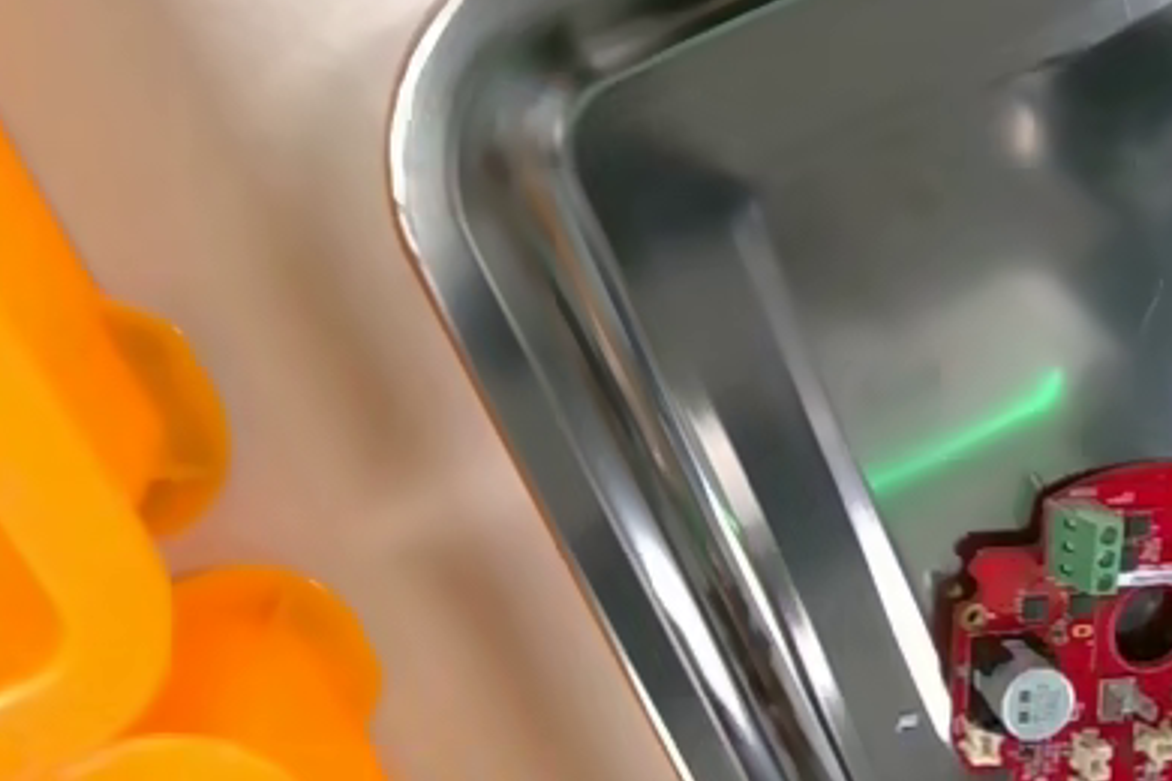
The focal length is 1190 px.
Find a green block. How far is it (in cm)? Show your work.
Position in the image: (1077, 545)
Endpoints: (1084, 503), (1084, 593)
Apparent size = 593 - 503 = 90 px
Real size ~ 1.8 cm
Depth = focal length * real size / apparent size = 1190 * 1.8 / 90 = 23.8 cm
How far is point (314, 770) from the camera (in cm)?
18.4
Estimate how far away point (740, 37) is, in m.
0.214
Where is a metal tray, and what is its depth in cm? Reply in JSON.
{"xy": [782, 229], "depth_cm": 22.6}
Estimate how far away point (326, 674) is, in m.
0.226
